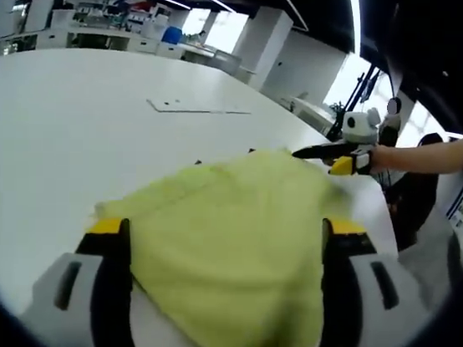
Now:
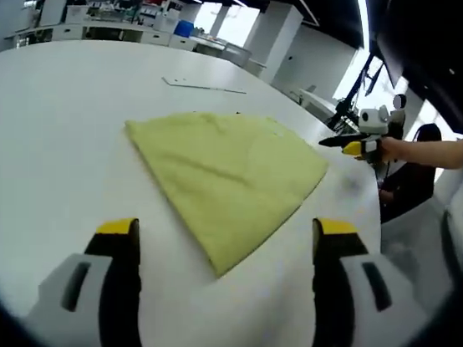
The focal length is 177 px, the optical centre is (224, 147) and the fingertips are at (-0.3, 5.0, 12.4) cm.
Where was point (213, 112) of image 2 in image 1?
[224, 158]
